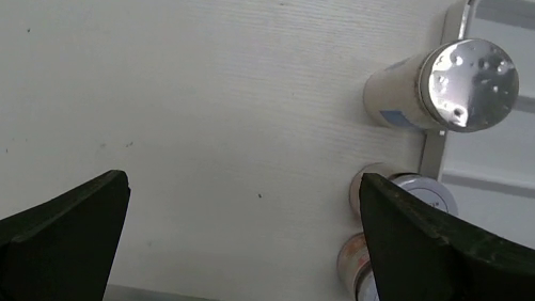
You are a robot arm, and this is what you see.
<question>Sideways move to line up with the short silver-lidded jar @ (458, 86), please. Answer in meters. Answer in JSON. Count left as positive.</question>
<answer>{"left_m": -0.128}</answer>
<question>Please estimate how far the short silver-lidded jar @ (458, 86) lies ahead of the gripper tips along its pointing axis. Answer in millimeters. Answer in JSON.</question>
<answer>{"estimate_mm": 103}</answer>
